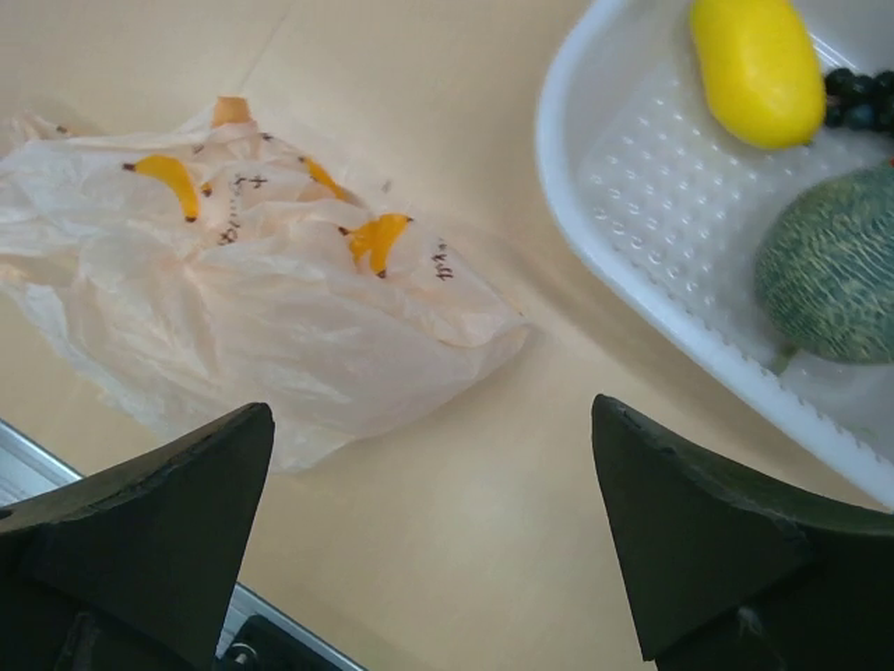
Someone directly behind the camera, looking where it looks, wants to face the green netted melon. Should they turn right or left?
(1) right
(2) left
1
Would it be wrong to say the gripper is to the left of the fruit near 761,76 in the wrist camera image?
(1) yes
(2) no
2
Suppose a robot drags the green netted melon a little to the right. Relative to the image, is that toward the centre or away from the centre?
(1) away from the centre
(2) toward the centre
1
